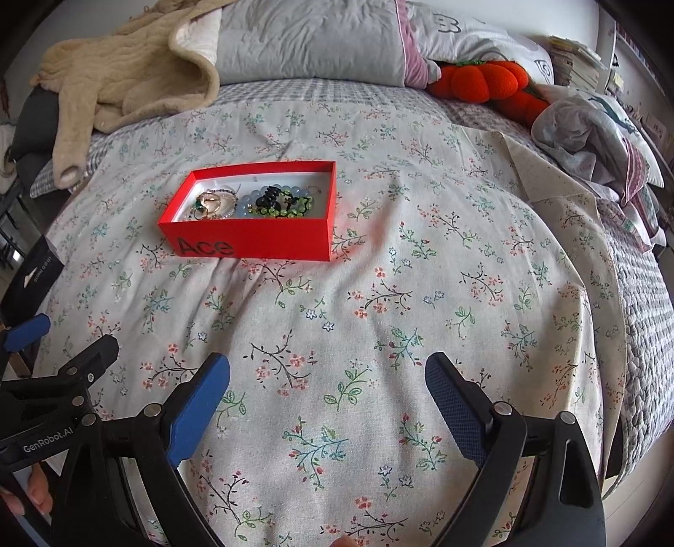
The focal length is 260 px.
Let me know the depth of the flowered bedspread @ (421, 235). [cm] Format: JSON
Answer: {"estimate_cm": 27.5}
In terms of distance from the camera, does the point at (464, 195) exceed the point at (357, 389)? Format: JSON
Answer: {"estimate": true}
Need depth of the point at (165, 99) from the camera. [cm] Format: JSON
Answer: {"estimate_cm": 45.0}
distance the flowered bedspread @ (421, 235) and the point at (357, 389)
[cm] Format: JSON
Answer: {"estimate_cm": 18.2}
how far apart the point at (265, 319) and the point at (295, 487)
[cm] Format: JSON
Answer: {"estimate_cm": 14.0}
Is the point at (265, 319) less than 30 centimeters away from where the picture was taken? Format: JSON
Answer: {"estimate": true}
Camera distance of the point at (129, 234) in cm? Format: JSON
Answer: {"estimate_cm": 28.4}
